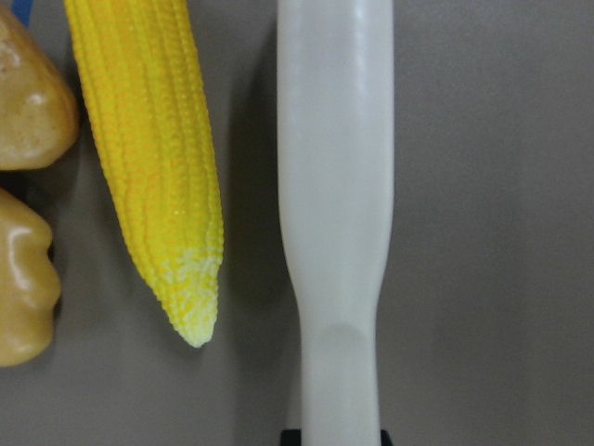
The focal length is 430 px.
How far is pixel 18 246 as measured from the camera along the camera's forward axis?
18.9cm

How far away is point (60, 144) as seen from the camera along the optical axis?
0.617 feet

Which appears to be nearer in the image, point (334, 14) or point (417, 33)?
point (334, 14)

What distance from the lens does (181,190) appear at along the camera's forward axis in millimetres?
177

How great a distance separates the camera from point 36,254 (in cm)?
19.4

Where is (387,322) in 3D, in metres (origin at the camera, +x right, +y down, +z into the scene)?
(0.044, 0.050, 0.210)

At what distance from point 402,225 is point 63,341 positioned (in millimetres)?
176

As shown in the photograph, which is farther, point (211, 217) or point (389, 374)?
point (389, 374)

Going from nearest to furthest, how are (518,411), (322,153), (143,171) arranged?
(322,153), (143,171), (518,411)

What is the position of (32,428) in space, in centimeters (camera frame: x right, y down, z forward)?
(-12.9, 10.0, 20.7)

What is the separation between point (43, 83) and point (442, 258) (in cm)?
19.6

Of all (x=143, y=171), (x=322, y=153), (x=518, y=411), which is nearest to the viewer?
(x=322, y=153)

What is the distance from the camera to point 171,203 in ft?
0.578

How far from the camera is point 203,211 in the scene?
0.182 m

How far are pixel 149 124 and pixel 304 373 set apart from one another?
11.6 cm

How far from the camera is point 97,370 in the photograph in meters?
0.209

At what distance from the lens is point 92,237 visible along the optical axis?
0.213 metres

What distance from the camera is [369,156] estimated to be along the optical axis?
0.128 meters

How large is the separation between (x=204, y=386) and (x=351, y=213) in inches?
5.16

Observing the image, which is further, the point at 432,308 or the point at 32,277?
the point at 432,308

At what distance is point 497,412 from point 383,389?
5.6 cm

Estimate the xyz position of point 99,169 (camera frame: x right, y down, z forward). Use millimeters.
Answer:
(-99, -26, 215)
